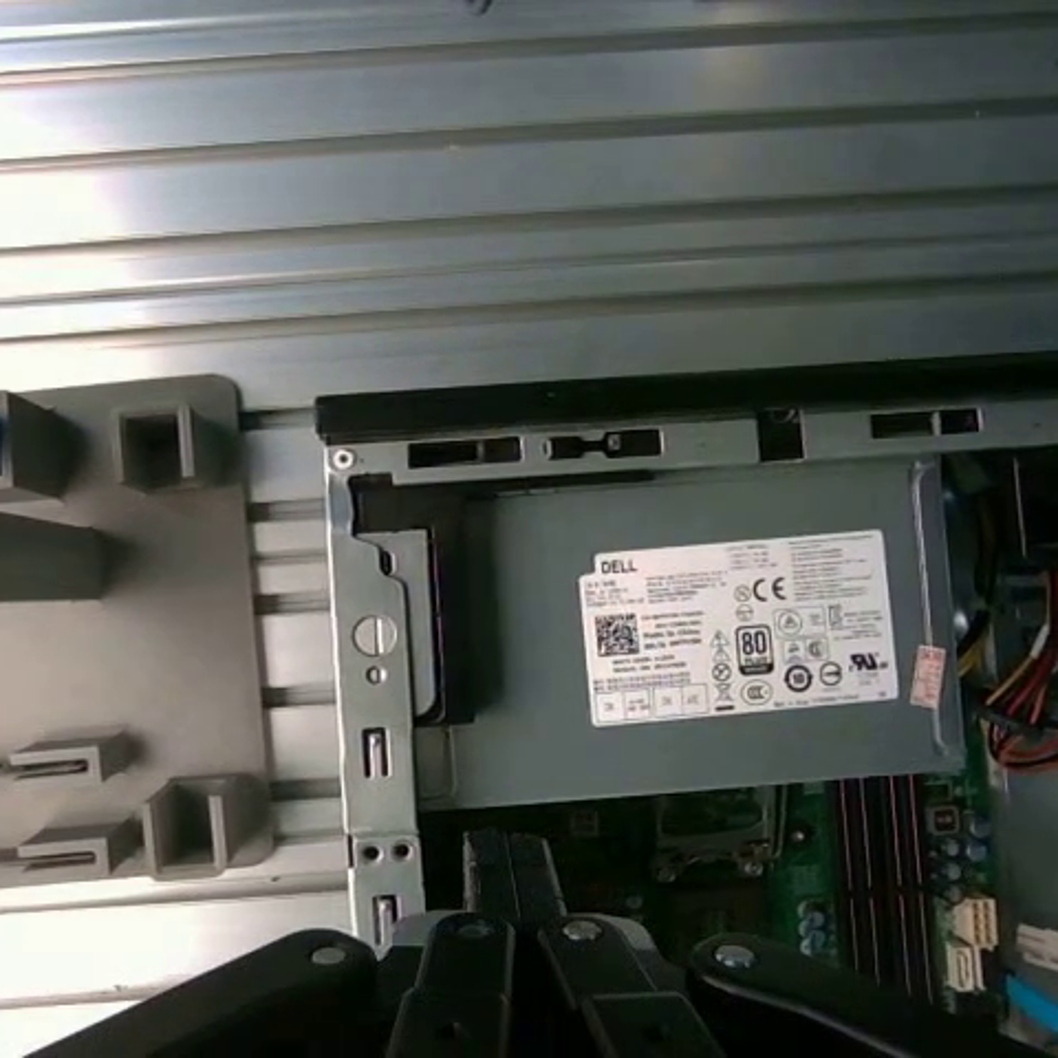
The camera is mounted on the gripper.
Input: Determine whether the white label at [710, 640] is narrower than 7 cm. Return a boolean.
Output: True
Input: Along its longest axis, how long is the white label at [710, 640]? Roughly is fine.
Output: Around 8 cm
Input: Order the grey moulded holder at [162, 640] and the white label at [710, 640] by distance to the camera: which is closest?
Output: The white label
